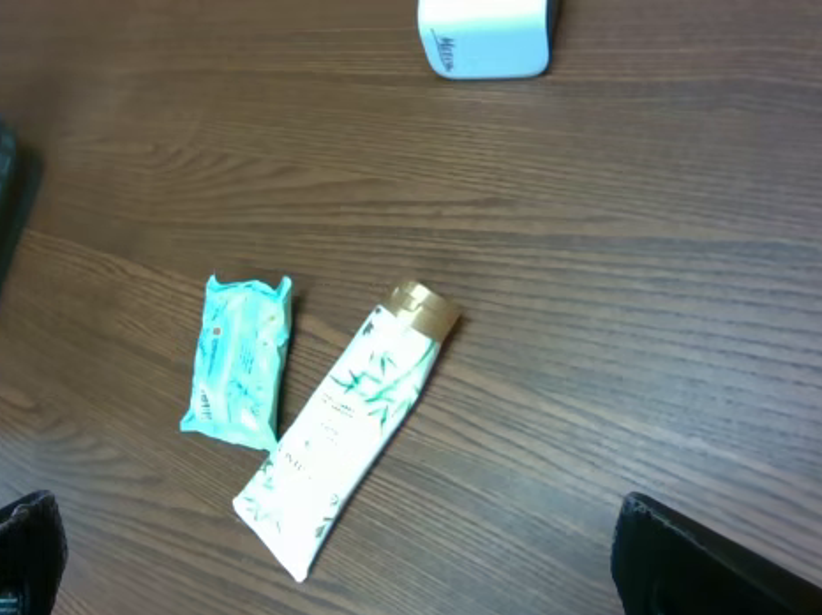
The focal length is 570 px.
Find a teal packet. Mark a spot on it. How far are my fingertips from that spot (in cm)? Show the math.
Where the fingertips would meet: at (334, 524), depth ~ 9.5 cm
Teal packet: at (244, 335), depth ~ 43.2 cm
Ahead = object depth - fingertip depth = 43.2 - 9.5 = 33.7 cm
Right of the fingertips ~ -6.8 cm
Down from the fingertips ~ -1.9 cm
Distance = sqrt(ahead**2 + right**2 + down**2) = sqrt(33.7**2 + (-6.8)**2 + (-1.9)**2) = 34.4 cm
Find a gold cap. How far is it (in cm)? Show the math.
Position in the image: (420, 309)
Edges: (394, 292), (452, 327)
Size in the image = sqrt((452 - 394)**2 + (327 - 292)**2) = 68 px
Actual size ~ 4.3 cm
Depth = focal length * actual size / size in the image = 570 * 4.3 / 68 = 36.0 cm
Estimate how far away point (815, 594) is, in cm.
6.1
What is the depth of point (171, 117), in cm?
58.8
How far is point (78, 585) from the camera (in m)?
0.48
